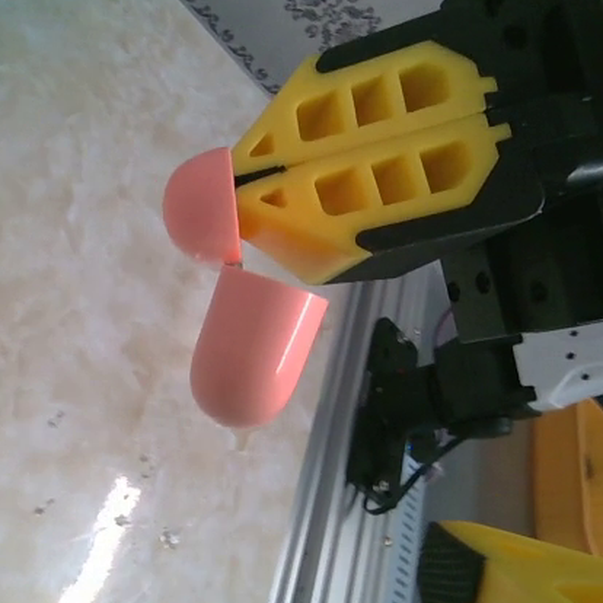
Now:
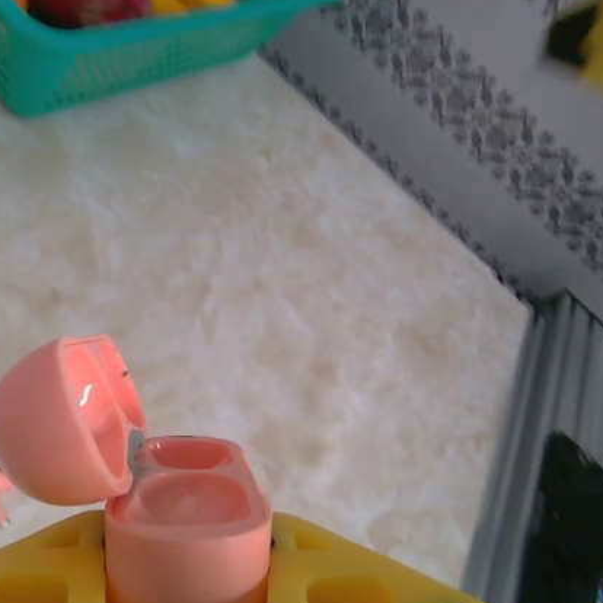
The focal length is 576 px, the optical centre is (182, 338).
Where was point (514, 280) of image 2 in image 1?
hidden
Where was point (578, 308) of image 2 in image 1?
hidden
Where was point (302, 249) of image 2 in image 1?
[163, 151]
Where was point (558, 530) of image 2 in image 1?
[381, 402]
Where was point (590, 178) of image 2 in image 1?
hidden
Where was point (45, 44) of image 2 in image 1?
out of view
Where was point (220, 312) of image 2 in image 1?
[85, 221]
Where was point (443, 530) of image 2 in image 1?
[292, 413]
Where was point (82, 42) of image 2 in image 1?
out of view
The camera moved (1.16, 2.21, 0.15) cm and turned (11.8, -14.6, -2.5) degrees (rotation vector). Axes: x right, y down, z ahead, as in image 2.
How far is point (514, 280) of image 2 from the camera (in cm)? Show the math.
Same point in image 1: hidden, so can't triangulate
Depth: about 68.7 cm
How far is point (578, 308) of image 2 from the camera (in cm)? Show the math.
Same point in image 1: hidden, so can't triangulate
Depth: about 66.3 cm
